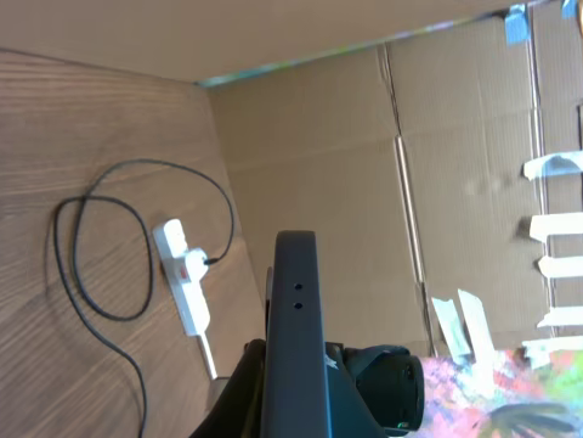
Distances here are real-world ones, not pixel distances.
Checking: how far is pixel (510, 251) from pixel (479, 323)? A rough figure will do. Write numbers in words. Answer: Twenty centimetres
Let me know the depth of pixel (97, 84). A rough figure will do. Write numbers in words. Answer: Fifty-nine centimetres
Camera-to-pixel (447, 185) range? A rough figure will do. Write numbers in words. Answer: Ninety-four centimetres
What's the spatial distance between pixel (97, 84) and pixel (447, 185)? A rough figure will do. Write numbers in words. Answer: Seventy-six centimetres
